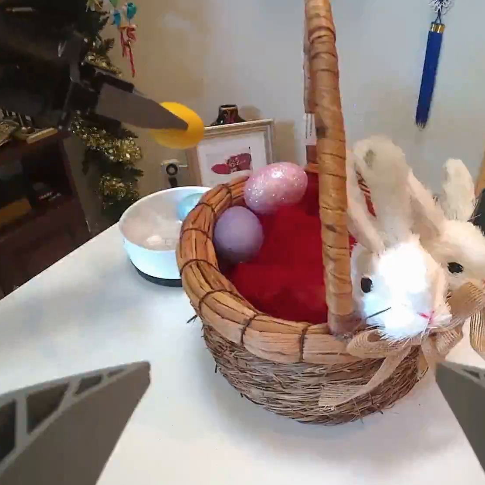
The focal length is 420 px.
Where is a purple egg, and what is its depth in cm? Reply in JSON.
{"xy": [237, 235], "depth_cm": 33.8}
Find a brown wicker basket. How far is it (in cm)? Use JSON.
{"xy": [283, 364], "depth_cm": 25.8}
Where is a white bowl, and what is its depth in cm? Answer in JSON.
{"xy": [147, 225], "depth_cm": 51.4}
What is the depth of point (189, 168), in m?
1.507
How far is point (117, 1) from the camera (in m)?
1.091
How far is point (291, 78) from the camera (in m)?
1.476
